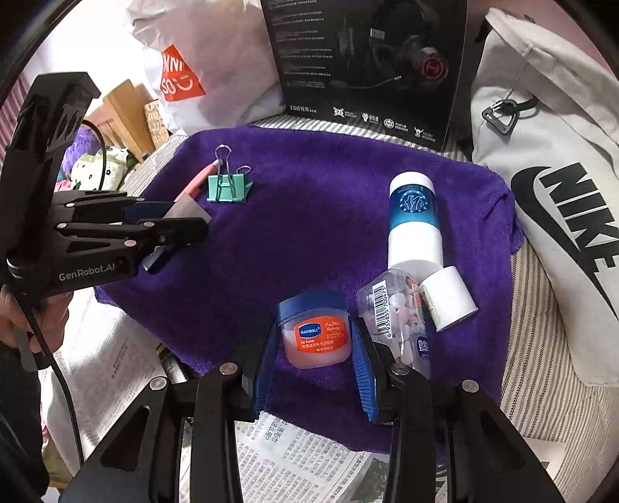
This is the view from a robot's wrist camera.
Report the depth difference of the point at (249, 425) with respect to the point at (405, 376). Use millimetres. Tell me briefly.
Close to 53mm.
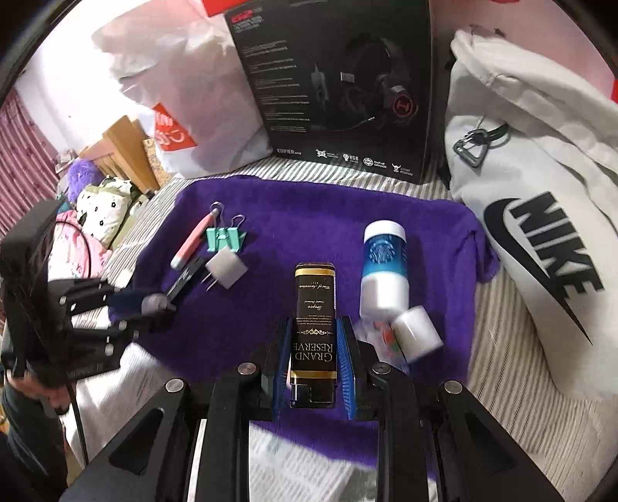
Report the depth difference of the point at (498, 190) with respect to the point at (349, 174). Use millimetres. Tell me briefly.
Close to -134mm.
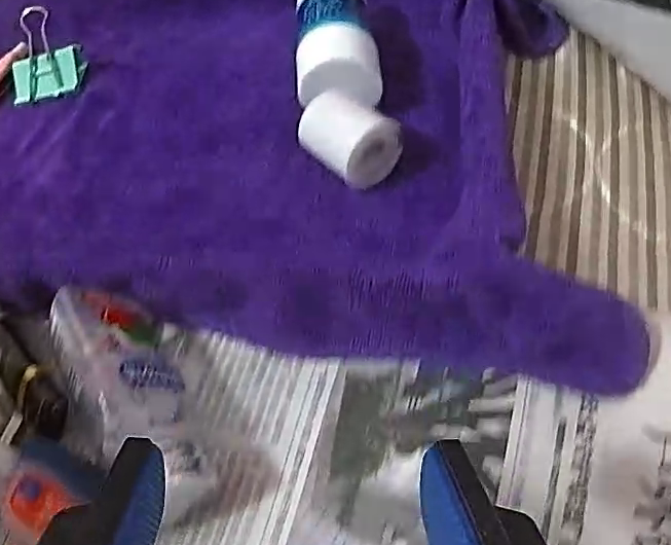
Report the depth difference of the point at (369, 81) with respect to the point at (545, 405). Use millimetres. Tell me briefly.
Close to 60mm.
